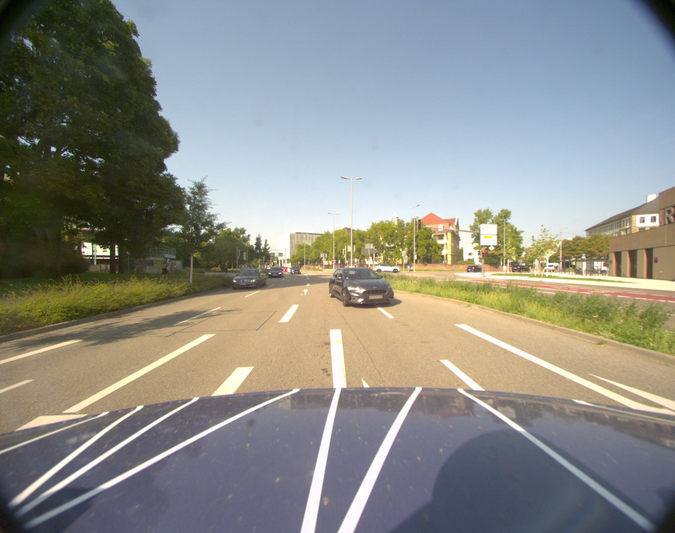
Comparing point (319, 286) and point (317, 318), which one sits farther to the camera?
point (319, 286)

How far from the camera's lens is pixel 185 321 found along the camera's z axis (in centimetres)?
763

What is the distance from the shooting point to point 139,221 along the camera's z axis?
17774mm

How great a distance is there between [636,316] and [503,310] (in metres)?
2.35

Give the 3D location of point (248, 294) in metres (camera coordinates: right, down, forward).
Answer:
(-5.45, 1.54, 14.31)

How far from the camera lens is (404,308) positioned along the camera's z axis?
8651 mm

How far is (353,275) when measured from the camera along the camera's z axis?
1135 cm

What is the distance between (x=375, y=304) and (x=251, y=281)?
10152 mm

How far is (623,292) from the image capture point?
42.1 ft

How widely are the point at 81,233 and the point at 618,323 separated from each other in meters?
31.2

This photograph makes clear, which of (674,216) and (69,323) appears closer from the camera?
(69,323)

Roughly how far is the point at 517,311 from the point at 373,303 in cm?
495

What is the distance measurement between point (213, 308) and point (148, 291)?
9.80ft

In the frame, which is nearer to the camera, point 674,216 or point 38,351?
point 38,351

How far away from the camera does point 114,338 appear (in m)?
5.88

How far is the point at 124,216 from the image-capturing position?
1518 centimetres

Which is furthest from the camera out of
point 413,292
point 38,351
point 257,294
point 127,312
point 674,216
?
point 674,216

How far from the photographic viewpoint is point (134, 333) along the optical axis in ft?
20.7

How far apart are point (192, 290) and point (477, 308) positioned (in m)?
13.7

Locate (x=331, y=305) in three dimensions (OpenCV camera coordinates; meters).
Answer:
(-0.28, 1.52, 9.85)

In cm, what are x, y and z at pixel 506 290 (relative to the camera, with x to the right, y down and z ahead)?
(613, 79, 866)

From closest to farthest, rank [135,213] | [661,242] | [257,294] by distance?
[257,294]
[135,213]
[661,242]

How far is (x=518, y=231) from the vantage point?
76.6 m
